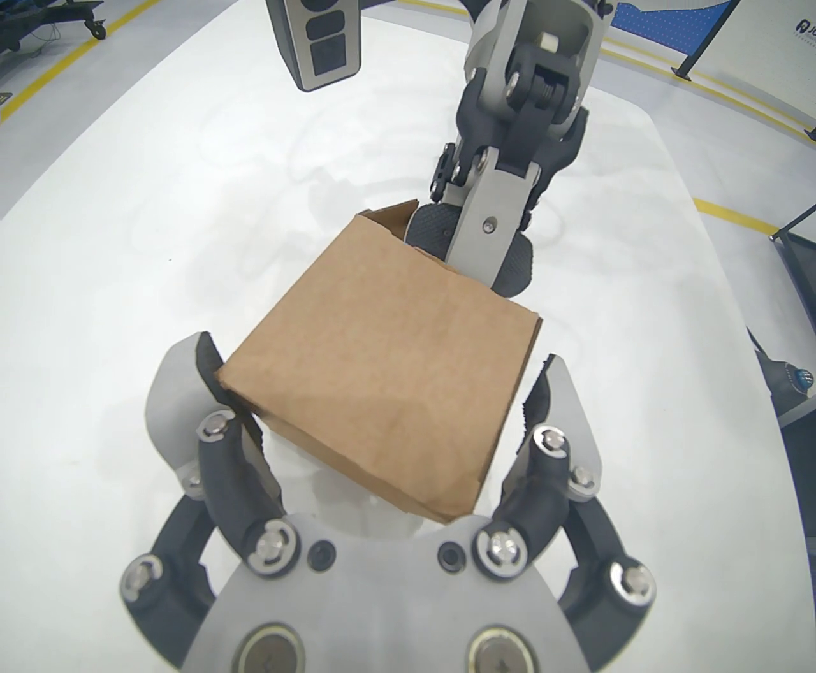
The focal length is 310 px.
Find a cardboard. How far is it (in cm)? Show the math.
Location: (389, 363)
Edge pixels: (301, 277), (493, 451)
Size in pixels = sqrt((493 - 301)^2 + (451 - 277)^2) = 259 px
Physical size ≈ 8.7 cm
Depth = focal length * physical size / size in pixels = 310 * 8.7 / 259 = 10.4 cm
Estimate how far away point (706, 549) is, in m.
0.16
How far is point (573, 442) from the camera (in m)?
0.09
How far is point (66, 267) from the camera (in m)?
0.17
